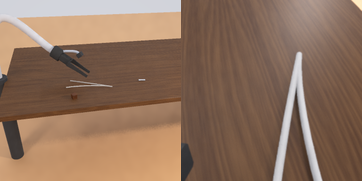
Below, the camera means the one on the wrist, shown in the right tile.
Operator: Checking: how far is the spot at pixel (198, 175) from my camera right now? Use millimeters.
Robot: approx. 140mm
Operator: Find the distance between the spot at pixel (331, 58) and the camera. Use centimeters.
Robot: approx. 23.7cm
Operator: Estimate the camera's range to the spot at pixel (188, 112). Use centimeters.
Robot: approx. 17.1cm
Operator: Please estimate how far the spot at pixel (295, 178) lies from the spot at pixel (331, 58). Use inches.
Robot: approx. 5.6in
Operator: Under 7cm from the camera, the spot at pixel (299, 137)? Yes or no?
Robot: no
